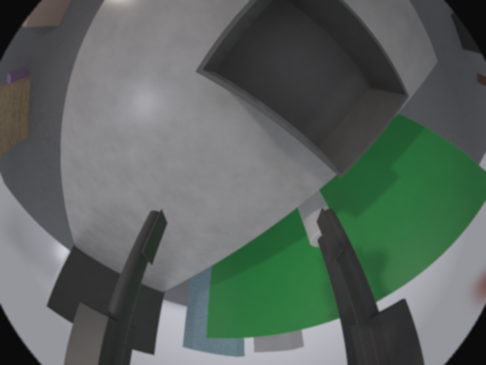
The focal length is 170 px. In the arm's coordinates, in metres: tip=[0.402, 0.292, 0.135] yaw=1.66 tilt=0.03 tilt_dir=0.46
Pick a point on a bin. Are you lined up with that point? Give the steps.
Bin: pixel (310, 74)
Where the gripper would land: (240, 127)
Error right in the picture ≈ 0.104 m
Error up in the picture ≈ 0.088 m
Picture right, in the arm's axes = (cos(yaw), sin(yaw)) = (cos(1.66), sin(1.66)) = (-0.089, 0.996)
Picture up, in the arm's axes = (-sin(yaw), cos(yaw)) = (-0.996, -0.089)
Move = error right × picture right + error up × picture up = 0.104 × (-0.089, 0.996) + 0.088 × (-0.996, -0.089) = (-0.097, 0.096) m
Target = tip + move = (0.402, 0.292) + (-0.097, 0.096) = (0.305, 0.388) m
Length of the move = √((-0.097)² + 0.096²) = 0.136 m
Lined up (within 0.02 m)? 0.136 ≥ 0.02, so no
